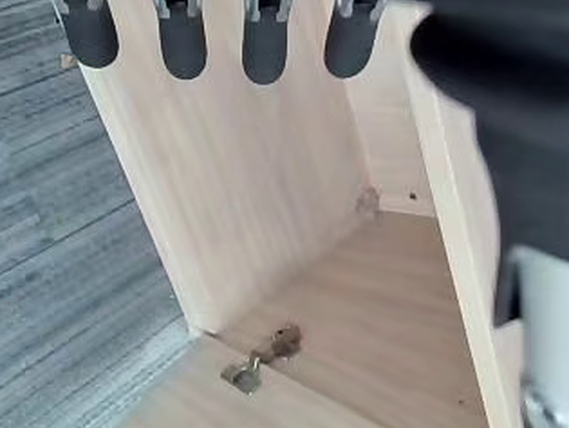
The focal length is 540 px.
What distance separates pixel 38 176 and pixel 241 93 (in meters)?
0.27

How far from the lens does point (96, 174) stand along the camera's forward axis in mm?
654

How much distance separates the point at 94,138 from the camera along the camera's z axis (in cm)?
64.8

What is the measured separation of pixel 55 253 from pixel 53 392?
6.64 inches

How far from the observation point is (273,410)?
0.59 metres

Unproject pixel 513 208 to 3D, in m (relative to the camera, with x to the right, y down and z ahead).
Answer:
(0.024, -0.001, 0.060)

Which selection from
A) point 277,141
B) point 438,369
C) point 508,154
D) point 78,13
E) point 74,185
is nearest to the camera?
point 508,154

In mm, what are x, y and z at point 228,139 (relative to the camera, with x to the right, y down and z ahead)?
(-72, -96, 693)

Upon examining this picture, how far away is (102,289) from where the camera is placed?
0.68 metres

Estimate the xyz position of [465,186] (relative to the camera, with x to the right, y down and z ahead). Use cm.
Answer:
(10.5, -1.7, 32.9)

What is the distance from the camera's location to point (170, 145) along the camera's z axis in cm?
64.8

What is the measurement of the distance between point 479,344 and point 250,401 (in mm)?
306

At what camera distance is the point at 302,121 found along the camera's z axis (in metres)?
0.76

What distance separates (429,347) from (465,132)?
0.33 m

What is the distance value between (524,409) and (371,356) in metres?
0.54

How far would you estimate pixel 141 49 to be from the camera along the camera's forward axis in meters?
0.60

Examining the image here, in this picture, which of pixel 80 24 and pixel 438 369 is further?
pixel 438 369

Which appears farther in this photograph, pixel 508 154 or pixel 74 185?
pixel 74 185

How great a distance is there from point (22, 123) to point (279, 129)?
32.3 centimetres

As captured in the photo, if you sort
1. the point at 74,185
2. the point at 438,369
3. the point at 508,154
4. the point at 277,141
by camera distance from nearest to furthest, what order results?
the point at 508,154, the point at 438,369, the point at 74,185, the point at 277,141

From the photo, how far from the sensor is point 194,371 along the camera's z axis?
0.69m

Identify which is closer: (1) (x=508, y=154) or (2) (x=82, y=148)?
(1) (x=508, y=154)

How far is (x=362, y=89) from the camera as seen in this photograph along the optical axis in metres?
0.77
